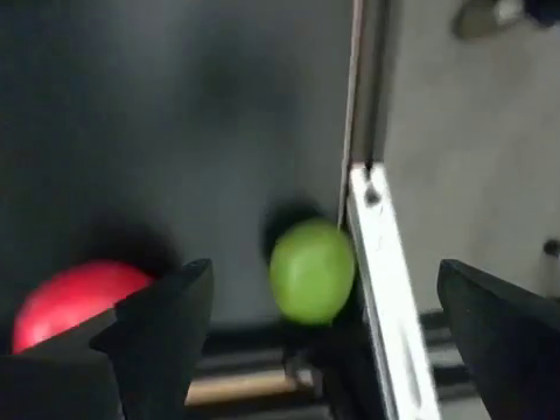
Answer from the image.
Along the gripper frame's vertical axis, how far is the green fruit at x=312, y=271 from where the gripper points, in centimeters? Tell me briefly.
It's 4 cm down in the gripper's frame.
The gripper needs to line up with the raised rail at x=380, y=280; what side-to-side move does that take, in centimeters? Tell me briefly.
Just about 3 cm right.
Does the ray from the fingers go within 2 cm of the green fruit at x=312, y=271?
No.
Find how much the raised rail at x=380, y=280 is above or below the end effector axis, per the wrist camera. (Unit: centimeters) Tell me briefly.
It's 4 cm down.
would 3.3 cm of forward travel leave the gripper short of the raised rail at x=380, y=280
Yes.
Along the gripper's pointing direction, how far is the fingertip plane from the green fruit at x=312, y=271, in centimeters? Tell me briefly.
About 7 cm along the axis.
